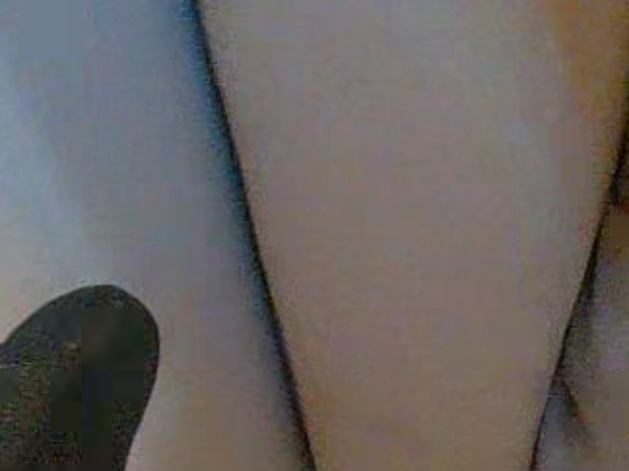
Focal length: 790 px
Which lies at the greater depth: the point at <39, 204> or the point at <595, 334>?
A. the point at <39, 204>
B. the point at <595, 334>
B.
What distance is the point at <414, 66> from the camera at?
A. 3.1 in
B. 5.6 in
C. 10.2 in
D. 1.7 in
C.
Give the depth of the point at <350, 303> relative to the camera.
A. 3.7 in
B. 28.2 in
C. 14.4 in
D. 7.3 in
C.
How far is the point at <406, 260> from me, looking through this camera?
A. 21.3 in
B. 35.2 in
C. 12.9 in
D. 58.0 in
C.
So how far is the point at <336, 464> from the point at <406, 260>?
A. 4.7 in
B. 7.8 in
B.
Would you say the point at <336, 464> lies more than 10 in from where the camera is?
A. Yes
B. No
A.
From the point at <350, 303>, how far is the point at <39, 204>?
A. 3.4 in
B. 6.2 in
B.
